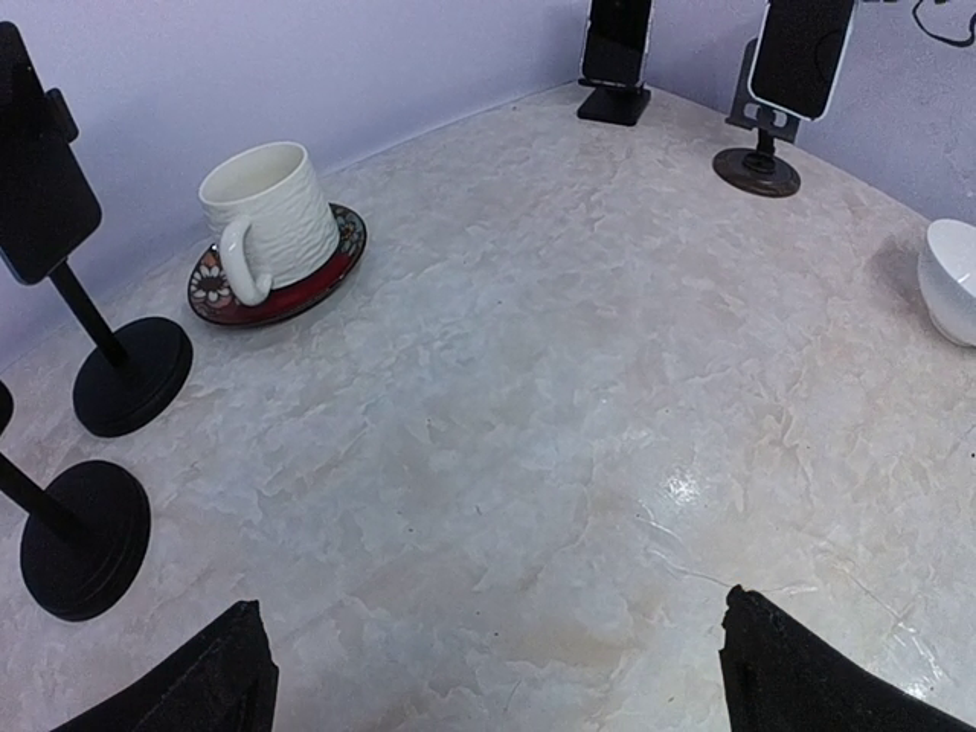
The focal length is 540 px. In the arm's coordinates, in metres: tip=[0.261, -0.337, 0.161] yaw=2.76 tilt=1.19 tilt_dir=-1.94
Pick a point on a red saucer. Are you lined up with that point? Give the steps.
Red saucer: pixel (215, 304)
Where the gripper would land if it went straight down: (515, 710)
Error right in the picture ≈ -0.227 m
Error up in the picture ≈ 0.282 m
Picture right, in the arm's axes = (cos(yaw), sin(yaw)) = (cos(2.76), sin(2.76)) = (-0.928, 0.372)
Picture up, in the arm's axes = (-sin(yaw), cos(yaw)) = (-0.372, -0.928)
Move = error right × picture right + error up × picture up = -0.227 × (-0.928, 0.372) + 0.282 × (-0.372, -0.928) = (0.106, -0.346) m
Goal = tip + move = (0.261, -0.337) + (0.106, -0.346) = (0.367, -0.683) m
Distance to move = √(0.106² + (-0.346)²) = 0.362 m
Lined up (within 0.02 m)? 0.362 ≥ 0.02, so no
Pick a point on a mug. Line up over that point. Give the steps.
Mug: pixel (263, 199)
Where the gripper would land if it went straight down: (515, 710)
Error right in the picture ≈ -0.159 m
Error up in the picture ≈ 0.294 m
Picture right, in the arm's axes = (cos(yaw), sin(yaw)) = (cos(2.76), sin(2.76)) = (-0.928, 0.372)
Picture up, in the arm's axes = (-sin(yaw), cos(yaw)) = (-0.372, -0.928)
Move = error right × picture right + error up × picture up = -0.159 × (-0.928, 0.372) + 0.294 × (-0.372, -0.928) = (0.038, -0.332) m
Goal = tip + move = (0.261, -0.337) + (0.038, -0.332) = (0.299, -0.669) m
Distance to move = √(0.038² + (-0.332)²) = 0.334 m
Lined up already (within 0.02 m)? 0.334 ≥ 0.02, so no
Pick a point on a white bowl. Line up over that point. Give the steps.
White bowl: pixel (943, 270)
Where the gripper would land if it went straight down: (515, 710)
Error right in the picture ≈ 0.321 m
Error up in the picture ≈ 0.210 m
Picture right, in the arm's axes = (cos(yaw), sin(yaw)) = (cos(2.76), sin(2.76)) = (-0.928, 0.372)
Picture up, in the arm's axes = (-sin(yaw), cos(yaw)) = (-0.372, -0.928)
Move = error right × picture right + error up × picture up = 0.321 × (-0.928, 0.372) + 0.210 × (-0.372, -0.928) = (-0.376, -0.075) m
Goal = tip + move = (0.261, -0.337) + (-0.376, -0.075) = (-0.115, -0.412) m
Distance to move = √((-0.376)² + (-0.075)²) = 0.383 m
Lined up already (within 0.02 m)? 0.383 ≥ 0.02, so no
